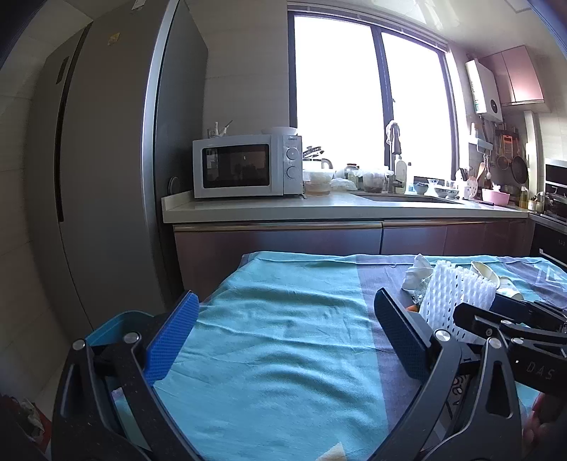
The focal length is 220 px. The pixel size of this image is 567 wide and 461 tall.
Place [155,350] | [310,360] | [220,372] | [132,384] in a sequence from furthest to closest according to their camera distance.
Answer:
1. [310,360]
2. [220,372]
3. [155,350]
4. [132,384]

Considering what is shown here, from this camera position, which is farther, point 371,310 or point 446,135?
point 446,135

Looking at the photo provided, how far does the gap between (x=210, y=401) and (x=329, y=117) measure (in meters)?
1.454

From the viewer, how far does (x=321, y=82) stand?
1190 millimetres

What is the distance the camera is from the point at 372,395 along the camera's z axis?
0.493ft

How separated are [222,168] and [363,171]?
2.618 feet

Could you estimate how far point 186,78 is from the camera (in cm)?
75.7

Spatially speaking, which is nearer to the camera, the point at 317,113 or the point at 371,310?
the point at 371,310

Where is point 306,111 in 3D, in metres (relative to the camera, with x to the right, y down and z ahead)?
(0.133, -0.747, 1.238)

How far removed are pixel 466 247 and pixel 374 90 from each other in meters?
1.175

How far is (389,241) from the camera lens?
73.1cm

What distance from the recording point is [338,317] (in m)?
0.282

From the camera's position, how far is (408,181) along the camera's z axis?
1230 millimetres

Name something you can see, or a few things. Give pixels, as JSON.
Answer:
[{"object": "blue bin", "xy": [103, 333]}]

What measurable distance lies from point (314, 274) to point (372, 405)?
283mm

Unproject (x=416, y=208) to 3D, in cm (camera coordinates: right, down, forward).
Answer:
(49.2, -7.8, 71.3)

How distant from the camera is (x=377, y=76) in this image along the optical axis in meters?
1.184

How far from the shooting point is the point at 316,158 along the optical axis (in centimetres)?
120.2
